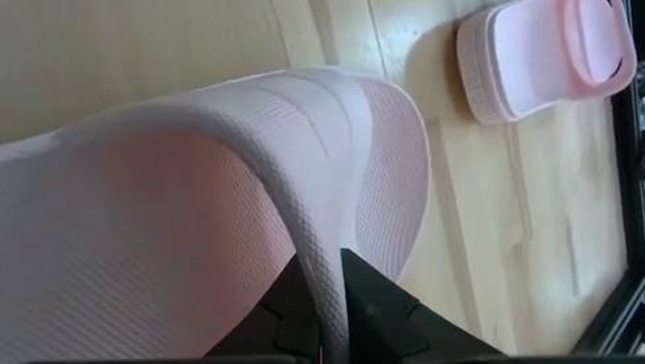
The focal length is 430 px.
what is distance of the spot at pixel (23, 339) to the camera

Around 0.118 m.

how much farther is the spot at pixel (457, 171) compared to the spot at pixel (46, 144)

I'd say 0.181 m.

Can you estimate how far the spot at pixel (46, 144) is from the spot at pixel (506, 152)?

Around 0.323 m.

